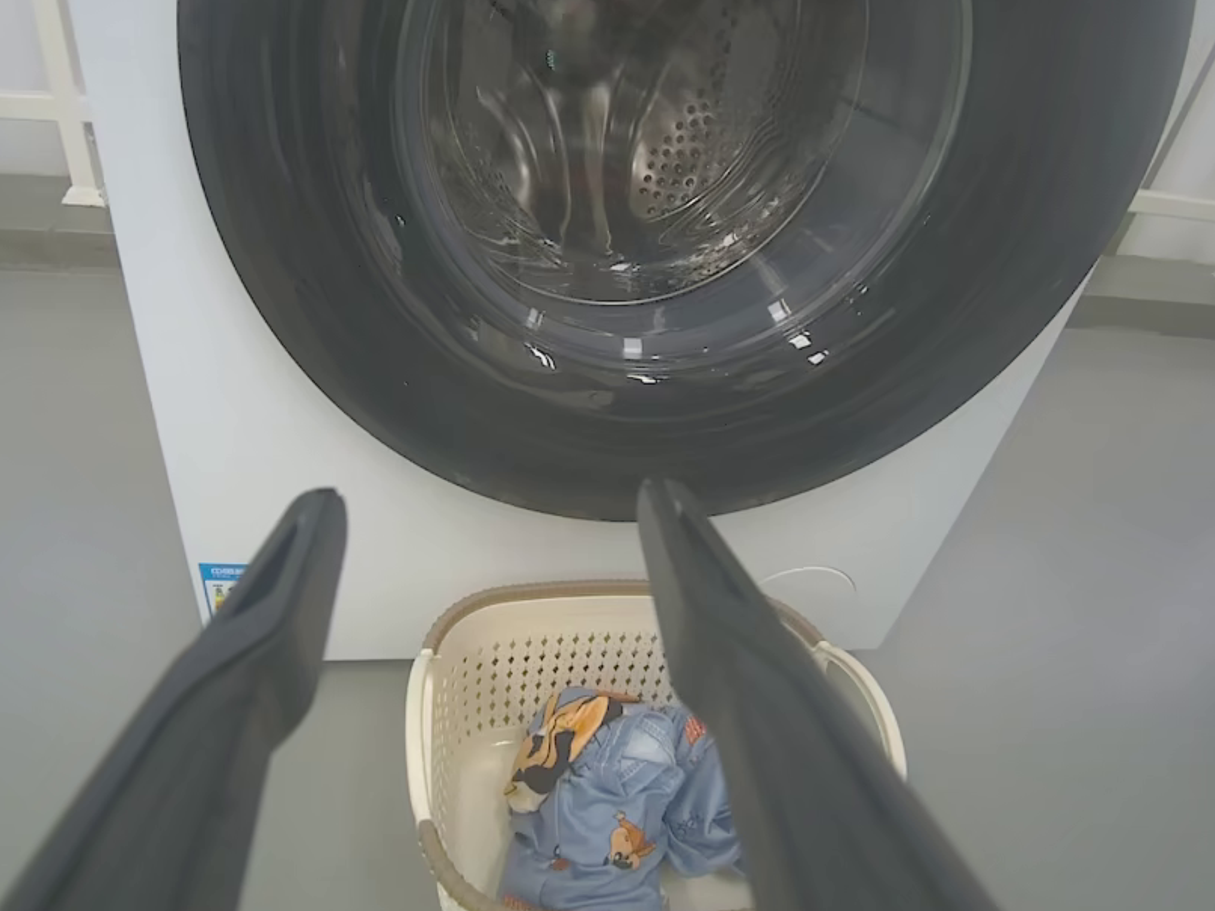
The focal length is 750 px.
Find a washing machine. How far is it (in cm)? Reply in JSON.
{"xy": [597, 294], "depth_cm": 47.9}
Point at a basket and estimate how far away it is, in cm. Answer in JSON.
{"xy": [523, 641], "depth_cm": 55.8}
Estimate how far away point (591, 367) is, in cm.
46.4
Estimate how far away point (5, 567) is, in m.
0.663
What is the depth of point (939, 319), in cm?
43.4
